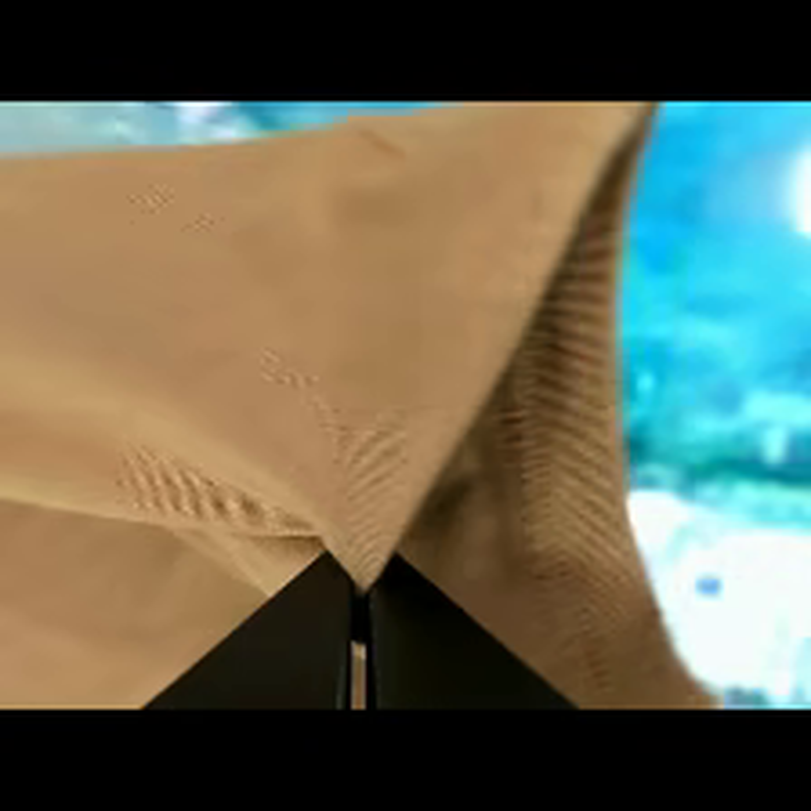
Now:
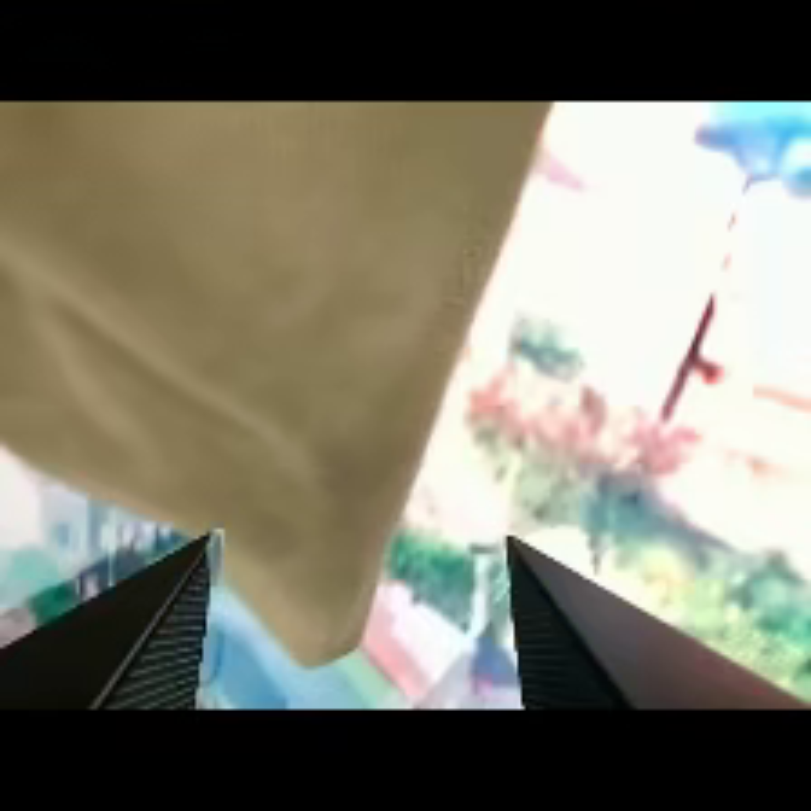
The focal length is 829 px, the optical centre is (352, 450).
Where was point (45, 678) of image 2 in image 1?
on the gripper
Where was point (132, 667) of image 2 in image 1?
on the gripper
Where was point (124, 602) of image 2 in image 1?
on the gripper
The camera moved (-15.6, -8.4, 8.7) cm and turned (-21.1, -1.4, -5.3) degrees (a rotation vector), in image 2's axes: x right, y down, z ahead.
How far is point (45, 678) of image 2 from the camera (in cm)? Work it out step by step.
Match in image 1: it moves with the camera, so can't triangulate
Depth by eye ~ 12.7 cm
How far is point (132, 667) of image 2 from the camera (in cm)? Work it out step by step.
Match in image 1: it moves with the camera, so can't triangulate
Depth by eye ~ 14.5 cm
